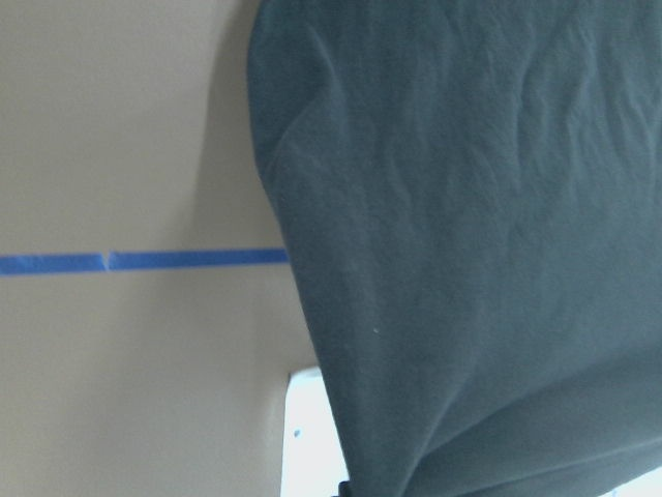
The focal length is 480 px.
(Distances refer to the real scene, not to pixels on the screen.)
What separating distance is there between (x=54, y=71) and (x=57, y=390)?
0.520 ft

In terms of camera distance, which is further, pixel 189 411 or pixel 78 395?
pixel 189 411

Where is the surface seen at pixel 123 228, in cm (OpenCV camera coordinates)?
(-10.7, -1.2, 24.7)

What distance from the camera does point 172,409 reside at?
0.286 m

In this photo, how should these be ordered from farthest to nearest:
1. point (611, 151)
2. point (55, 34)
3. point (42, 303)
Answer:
1. point (611, 151)
2. point (42, 303)
3. point (55, 34)

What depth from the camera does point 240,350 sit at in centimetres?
30.0

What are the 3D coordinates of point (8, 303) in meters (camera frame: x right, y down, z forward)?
(-0.154, 0.025, 0.229)

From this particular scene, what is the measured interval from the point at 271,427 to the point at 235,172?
173mm

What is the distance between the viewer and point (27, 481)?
25.4 centimetres

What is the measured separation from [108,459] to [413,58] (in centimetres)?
29.4

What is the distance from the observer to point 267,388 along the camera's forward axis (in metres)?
0.316

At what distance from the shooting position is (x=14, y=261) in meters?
0.226

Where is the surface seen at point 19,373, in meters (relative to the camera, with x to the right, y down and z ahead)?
(-0.156, 0.061, 0.239)

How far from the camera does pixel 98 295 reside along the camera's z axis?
249mm

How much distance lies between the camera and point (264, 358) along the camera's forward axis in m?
0.310

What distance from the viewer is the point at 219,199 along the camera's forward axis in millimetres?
268

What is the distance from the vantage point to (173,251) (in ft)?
0.861

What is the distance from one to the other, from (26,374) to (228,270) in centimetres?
11.3

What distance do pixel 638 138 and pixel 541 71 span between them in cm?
10.4

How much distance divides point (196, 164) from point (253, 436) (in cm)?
18.2

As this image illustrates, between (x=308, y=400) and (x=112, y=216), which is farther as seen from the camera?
(x=308, y=400)

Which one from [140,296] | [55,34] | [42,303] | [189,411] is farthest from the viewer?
[189,411]
